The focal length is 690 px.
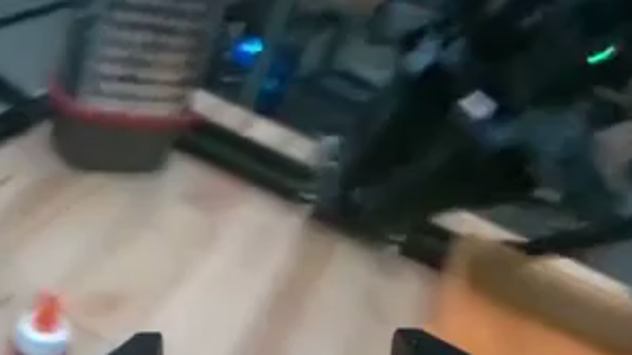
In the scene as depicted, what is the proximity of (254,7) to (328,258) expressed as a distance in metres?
2.034

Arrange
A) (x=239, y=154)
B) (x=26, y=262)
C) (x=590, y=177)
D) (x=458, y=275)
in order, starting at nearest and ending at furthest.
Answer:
(x=590, y=177) → (x=26, y=262) → (x=458, y=275) → (x=239, y=154)

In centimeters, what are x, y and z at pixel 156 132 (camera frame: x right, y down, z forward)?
(-17.3, -4.8, 73.1)

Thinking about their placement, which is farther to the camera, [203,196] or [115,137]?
[203,196]

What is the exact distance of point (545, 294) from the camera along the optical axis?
770mm

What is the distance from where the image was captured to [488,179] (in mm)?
340

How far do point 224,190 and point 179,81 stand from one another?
0.466 ft

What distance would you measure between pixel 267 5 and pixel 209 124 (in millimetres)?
1452

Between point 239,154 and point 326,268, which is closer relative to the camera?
point 326,268

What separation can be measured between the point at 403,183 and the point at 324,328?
30.6 centimetres

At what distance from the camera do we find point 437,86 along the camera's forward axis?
390mm

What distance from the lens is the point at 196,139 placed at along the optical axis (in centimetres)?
85.2

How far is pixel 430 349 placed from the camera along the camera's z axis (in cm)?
9.8

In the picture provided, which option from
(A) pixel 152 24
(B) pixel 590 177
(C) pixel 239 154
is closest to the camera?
(B) pixel 590 177

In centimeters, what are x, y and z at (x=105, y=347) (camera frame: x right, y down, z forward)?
(-16.5, 13.3, 51.4)

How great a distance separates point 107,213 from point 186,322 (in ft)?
0.531

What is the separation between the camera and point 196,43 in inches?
27.87

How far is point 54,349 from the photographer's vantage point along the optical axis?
36.8 centimetres

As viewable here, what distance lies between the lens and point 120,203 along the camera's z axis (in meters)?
0.692

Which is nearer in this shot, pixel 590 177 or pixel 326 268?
pixel 590 177

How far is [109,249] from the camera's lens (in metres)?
0.619

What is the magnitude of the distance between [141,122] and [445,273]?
38.1 cm

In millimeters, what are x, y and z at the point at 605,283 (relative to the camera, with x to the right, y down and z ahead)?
(352, 133, 892)
